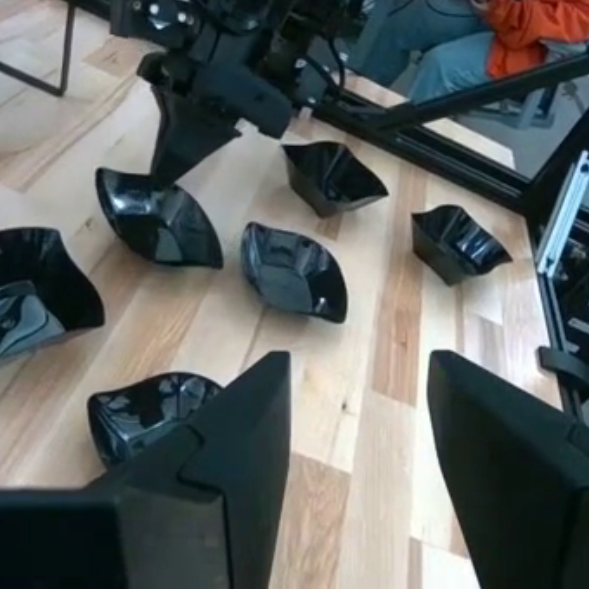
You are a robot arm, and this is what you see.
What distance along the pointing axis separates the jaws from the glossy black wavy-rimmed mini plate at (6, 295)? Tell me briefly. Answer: Close to 22.9 cm.
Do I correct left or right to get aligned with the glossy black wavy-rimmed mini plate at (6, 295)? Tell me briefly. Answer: Hmm, left.
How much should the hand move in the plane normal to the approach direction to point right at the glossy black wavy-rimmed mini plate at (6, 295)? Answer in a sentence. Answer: It's 20.3 cm left and 7.1 cm down in the gripper's frame.
